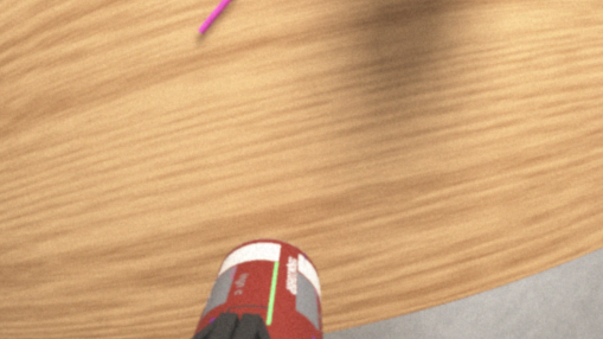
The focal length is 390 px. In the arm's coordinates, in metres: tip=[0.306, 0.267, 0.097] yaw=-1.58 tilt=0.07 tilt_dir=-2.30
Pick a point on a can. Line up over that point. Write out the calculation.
Can: at (280, 299)
Where the gripper would land: (271, 199)
Gap right in the picture ≈ 0.007 m
Gap up in the picture ≈ -0.026 m
Picture right, in the arm's axes = (cos(yaw), sin(yaw)) = (cos(-1.58), sin(-1.58)) = (-0.009, -1.000)
Picture up, in the arm's axes = (-sin(yaw), cos(yaw)) = (1.000, -0.009)
Move = gap right × picture right + gap up × picture up = 0.007 × (-0.009, -1.000) + (-0.026) × (1.000, -0.009) = (-0.026, -0.007) m
New position = tip + move = (0.306, 0.267) + (-0.026, -0.007) = (0.280, 0.260) m
Distance to move = √((-0.026)² + (-0.007)²) = 0.027 m
Already lined up (within 0.02 m)? 0.027 ≥ 0.02, so no
